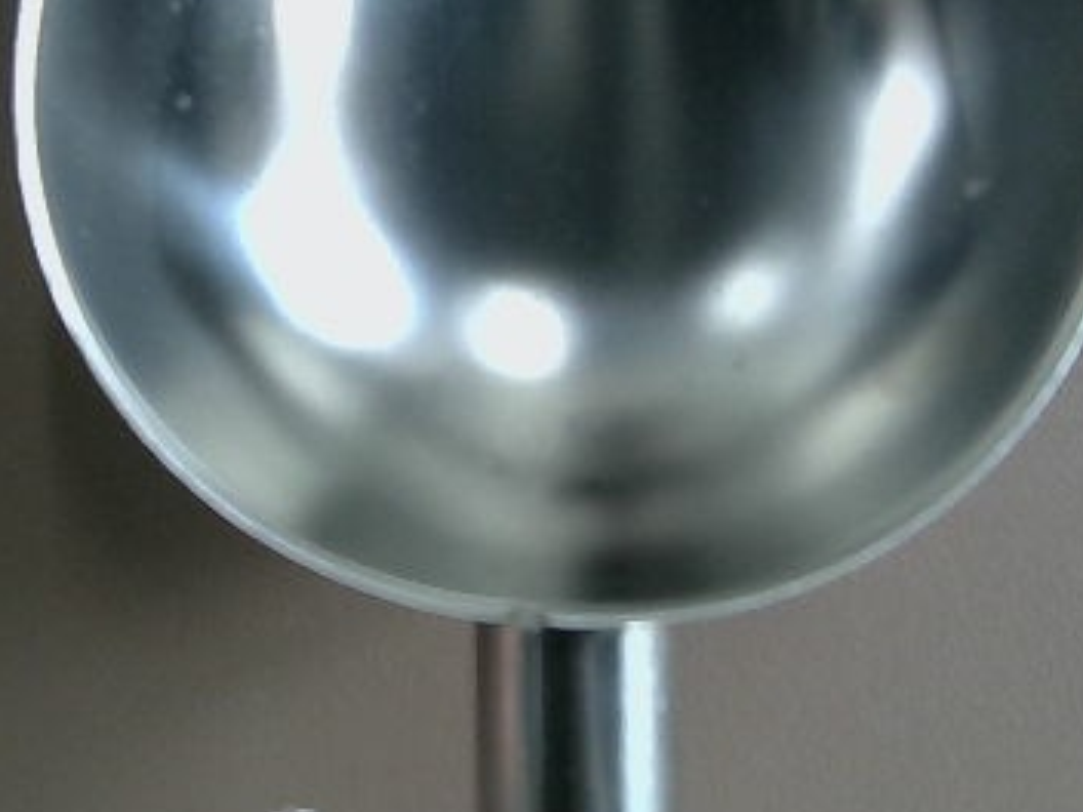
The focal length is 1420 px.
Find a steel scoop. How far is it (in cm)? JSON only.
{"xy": [583, 50], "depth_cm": 13.9}
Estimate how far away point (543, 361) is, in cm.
13.3
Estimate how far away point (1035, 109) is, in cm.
13.3
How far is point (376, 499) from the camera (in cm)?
12.2
